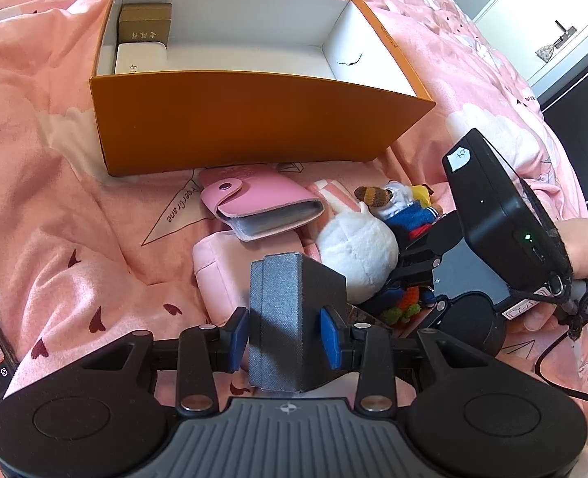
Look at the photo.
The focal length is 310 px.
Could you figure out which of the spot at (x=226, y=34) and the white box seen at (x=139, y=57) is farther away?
The spot at (x=226, y=34) is deeper.
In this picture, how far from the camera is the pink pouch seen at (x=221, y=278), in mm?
About 198 mm.
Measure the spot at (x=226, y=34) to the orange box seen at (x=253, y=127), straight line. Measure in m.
0.215 m or so.
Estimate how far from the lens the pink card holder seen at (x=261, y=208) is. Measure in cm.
22.0 cm or so.
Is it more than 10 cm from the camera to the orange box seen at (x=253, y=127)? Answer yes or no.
yes
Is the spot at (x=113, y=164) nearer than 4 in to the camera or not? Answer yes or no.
no
